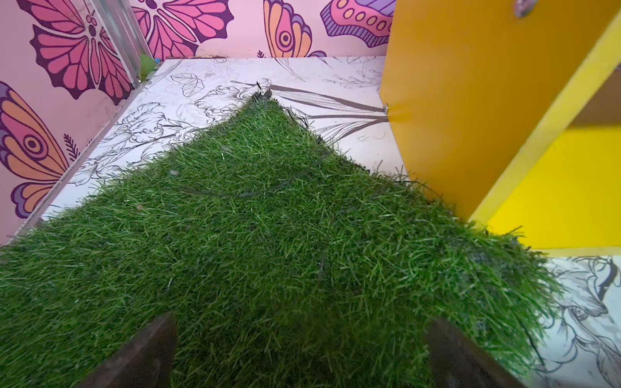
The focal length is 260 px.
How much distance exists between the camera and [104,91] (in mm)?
356

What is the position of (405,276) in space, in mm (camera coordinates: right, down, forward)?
(49, 41, 141)

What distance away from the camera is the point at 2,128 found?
9.43 inches

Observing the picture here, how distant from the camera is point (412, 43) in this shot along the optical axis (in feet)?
0.665

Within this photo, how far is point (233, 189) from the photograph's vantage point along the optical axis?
199 mm

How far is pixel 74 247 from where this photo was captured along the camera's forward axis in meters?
0.172

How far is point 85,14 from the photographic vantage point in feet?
1.060

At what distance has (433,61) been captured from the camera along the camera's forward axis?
174 mm

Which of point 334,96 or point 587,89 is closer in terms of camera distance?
point 587,89

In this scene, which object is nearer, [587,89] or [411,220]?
[587,89]

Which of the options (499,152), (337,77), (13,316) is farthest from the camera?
(337,77)

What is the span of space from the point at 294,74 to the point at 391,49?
0.447ft

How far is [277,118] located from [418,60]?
133 millimetres

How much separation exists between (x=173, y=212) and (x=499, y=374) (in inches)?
7.57

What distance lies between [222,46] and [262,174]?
0.291m

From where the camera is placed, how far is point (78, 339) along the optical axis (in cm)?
13.4

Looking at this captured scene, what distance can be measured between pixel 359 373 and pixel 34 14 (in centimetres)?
43.7

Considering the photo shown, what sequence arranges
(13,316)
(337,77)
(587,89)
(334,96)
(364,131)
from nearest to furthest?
(587,89), (13,316), (364,131), (334,96), (337,77)

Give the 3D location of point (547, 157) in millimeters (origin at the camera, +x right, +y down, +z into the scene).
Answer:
(200, -29, 228)

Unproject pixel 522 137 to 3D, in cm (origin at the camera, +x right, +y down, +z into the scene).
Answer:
(8.6, -2.2, 10.9)

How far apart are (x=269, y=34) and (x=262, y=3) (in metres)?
0.038

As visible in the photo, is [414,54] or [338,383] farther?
[414,54]

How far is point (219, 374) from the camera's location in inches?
5.01
